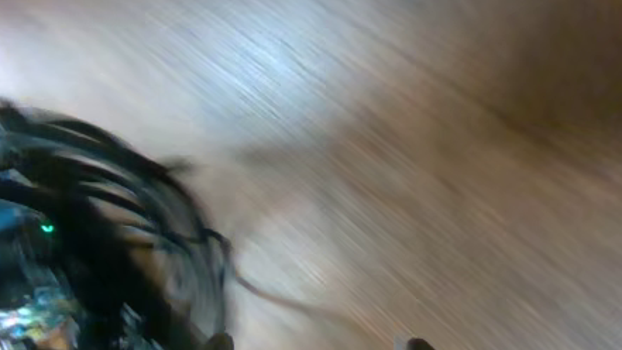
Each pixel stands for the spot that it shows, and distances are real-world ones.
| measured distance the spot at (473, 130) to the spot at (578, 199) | 30 millimeters |
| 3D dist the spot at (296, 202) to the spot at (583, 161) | 107 millimeters |
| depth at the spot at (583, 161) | 103 millimeters |
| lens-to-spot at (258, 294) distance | 231 millimeters |
